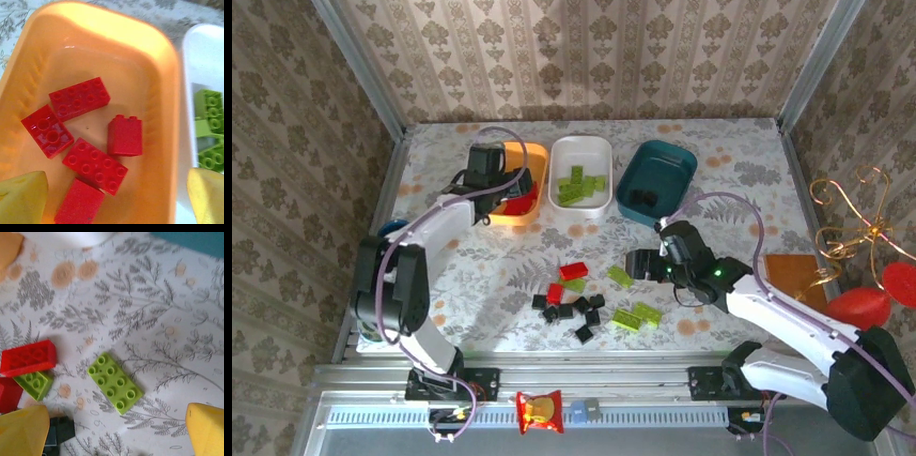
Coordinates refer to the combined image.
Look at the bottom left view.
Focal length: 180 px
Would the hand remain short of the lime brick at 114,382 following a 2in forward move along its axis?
yep
